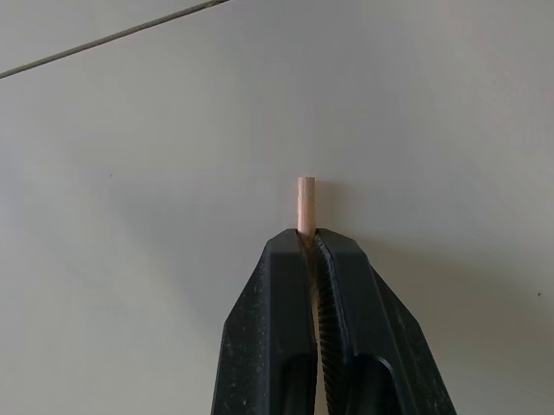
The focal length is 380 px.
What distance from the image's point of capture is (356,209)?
105 mm

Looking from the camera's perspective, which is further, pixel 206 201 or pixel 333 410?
pixel 206 201

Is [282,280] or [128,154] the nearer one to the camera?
[282,280]

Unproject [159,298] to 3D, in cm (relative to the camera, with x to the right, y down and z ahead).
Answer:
(-3.3, 2.6, 10.6)

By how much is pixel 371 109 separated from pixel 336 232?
3.5 centimetres

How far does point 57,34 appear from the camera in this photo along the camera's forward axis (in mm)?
113

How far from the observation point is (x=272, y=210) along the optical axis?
10.6 cm

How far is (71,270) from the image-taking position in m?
0.11

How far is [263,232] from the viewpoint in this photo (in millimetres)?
105

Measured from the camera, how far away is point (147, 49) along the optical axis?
0.363ft

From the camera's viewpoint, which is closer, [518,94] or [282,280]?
[282,280]

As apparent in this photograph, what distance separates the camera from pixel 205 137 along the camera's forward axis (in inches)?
4.24

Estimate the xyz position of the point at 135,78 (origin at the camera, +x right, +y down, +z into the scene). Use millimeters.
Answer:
(-41, -37, 110)

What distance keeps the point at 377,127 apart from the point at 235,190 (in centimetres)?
4.2

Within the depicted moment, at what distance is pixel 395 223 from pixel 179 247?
6.0 cm

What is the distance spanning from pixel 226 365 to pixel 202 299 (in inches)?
1.83

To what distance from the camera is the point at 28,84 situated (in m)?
0.11

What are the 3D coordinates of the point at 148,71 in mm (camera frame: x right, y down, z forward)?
(-37, -39, 110)

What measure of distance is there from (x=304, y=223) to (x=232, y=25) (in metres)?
0.06

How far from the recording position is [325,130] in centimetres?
10.6

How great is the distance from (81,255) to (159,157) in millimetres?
36
